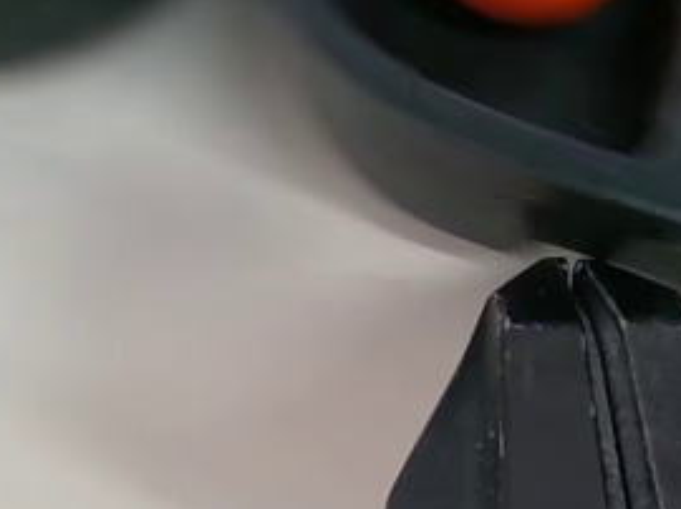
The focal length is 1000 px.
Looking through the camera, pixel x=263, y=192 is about 11.0 centimetres away.
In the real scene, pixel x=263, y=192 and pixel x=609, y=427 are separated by 5.4 centimetres, point to point.
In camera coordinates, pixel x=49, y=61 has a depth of 11.6 centimetres.
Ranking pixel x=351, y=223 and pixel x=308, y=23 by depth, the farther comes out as pixel x=351, y=223.
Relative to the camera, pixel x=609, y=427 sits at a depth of 6.6 centimetres.
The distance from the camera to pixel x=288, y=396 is 10.2 centimetres.
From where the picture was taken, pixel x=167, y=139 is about 11.2 centimetres away.
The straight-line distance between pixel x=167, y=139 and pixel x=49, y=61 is 1.7 centimetres.
